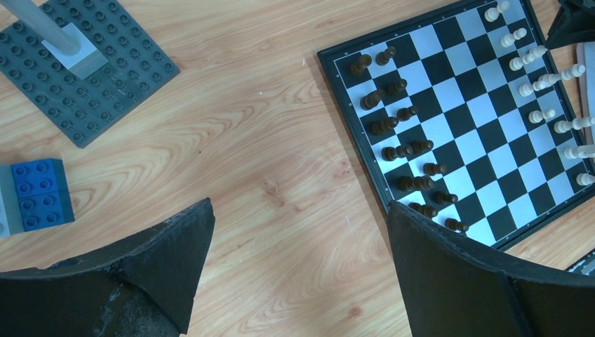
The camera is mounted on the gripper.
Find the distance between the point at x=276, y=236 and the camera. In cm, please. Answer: around 34 centimeters
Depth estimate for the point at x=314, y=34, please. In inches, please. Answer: around 14 inches
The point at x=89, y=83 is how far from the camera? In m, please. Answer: around 0.30 meters
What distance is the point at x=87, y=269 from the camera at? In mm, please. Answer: around 67 millimeters
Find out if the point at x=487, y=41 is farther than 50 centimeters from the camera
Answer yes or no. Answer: no
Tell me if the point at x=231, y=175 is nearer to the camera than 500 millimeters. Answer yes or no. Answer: yes
